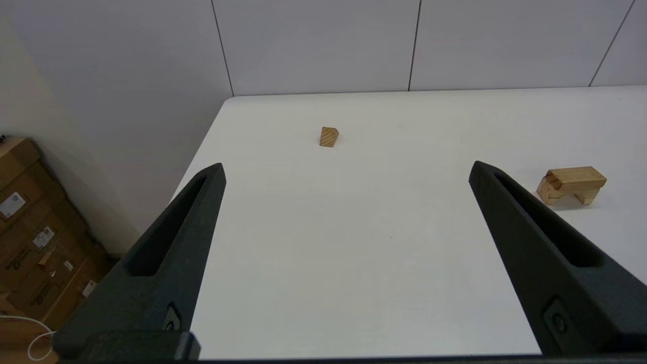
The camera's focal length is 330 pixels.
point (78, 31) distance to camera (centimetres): 65.0
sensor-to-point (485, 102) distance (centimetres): 68.4
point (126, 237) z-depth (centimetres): 118.6
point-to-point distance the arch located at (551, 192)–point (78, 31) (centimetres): 89.1
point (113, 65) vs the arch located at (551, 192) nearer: arch located at (551, 192)
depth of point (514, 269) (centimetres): 9.8
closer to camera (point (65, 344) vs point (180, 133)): point (65, 344)
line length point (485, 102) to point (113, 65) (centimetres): 79.7
